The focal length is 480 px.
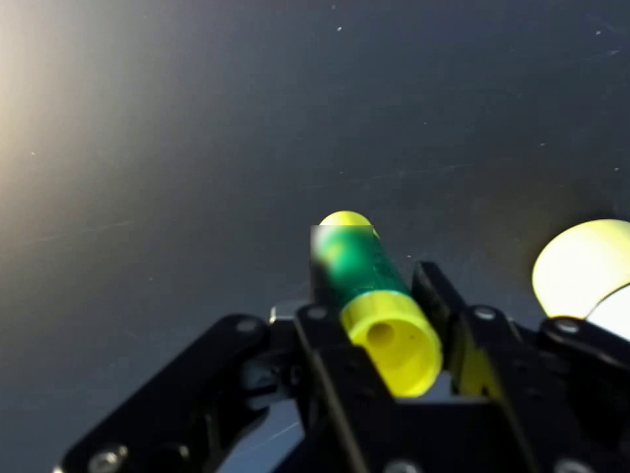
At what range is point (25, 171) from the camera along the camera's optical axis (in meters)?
0.355

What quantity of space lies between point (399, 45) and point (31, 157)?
275mm

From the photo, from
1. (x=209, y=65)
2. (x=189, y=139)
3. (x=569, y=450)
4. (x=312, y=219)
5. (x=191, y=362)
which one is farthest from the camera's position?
(x=312, y=219)

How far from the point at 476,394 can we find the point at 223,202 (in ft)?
0.924

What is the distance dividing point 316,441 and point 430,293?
7.7 cm

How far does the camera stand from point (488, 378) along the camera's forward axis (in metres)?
0.100

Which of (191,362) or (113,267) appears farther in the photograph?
(113,267)

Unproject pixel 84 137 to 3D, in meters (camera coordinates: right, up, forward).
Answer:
(-0.167, 0.072, 0.342)

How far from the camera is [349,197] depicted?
361 millimetres

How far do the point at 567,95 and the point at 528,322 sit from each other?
18.5 centimetres

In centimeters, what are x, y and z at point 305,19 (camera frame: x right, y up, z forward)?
(-0.6, 13.7, 30.4)

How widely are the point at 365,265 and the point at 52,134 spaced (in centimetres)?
28.5

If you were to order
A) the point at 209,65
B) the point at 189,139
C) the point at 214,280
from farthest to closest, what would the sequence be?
the point at 214,280
the point at 189,139
the point at 209,65

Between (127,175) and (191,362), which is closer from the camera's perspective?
(191,362)

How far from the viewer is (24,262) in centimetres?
39.3

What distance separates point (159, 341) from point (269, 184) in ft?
0.609

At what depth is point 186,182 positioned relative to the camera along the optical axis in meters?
0.357

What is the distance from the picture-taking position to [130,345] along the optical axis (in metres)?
0.432

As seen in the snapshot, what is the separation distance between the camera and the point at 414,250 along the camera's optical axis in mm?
381

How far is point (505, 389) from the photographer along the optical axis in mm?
93

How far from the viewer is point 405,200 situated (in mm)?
361

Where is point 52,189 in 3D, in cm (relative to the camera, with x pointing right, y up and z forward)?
(-20.3, 3.6, 36.2)

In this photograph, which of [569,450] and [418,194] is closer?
[569,450]
